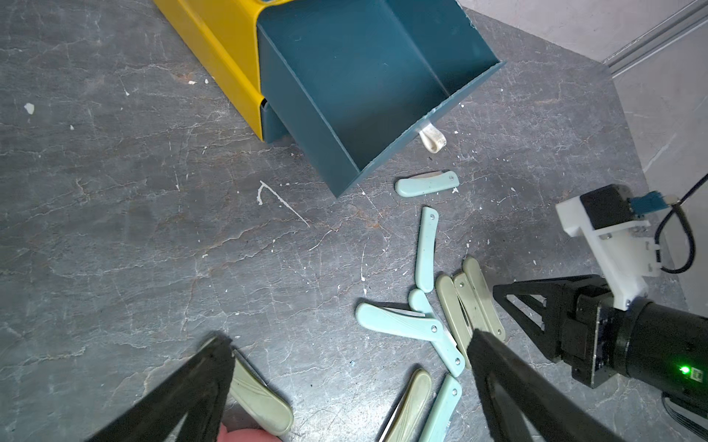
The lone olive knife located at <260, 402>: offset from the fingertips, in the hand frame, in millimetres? left 79, down 143, forward 57
